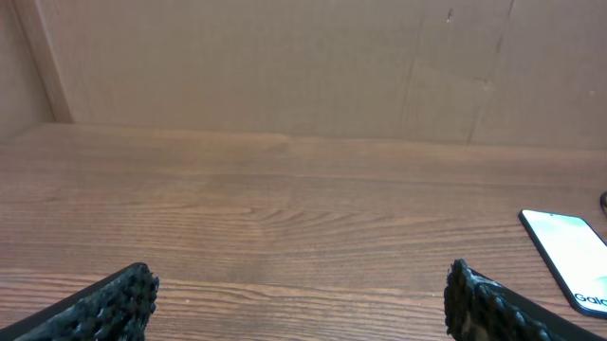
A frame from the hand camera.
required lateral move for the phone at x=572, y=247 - right
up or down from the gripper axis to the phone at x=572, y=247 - down
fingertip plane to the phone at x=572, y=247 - 21 cm
